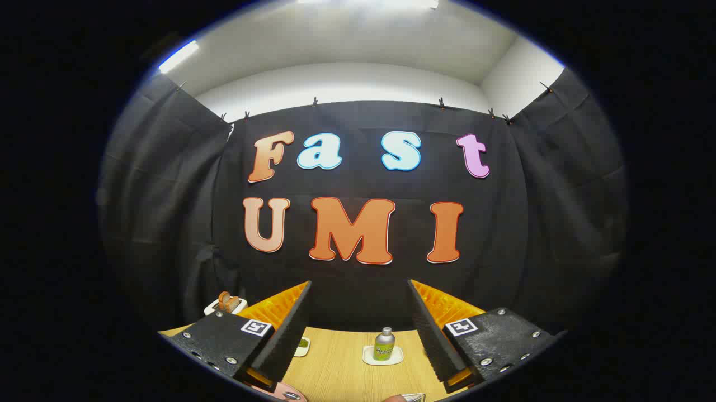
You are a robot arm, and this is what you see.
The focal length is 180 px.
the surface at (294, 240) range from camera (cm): 79.0
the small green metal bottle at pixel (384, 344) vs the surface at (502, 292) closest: small green metal bottle at pixel (384, 344)
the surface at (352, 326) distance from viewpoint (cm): 69.9
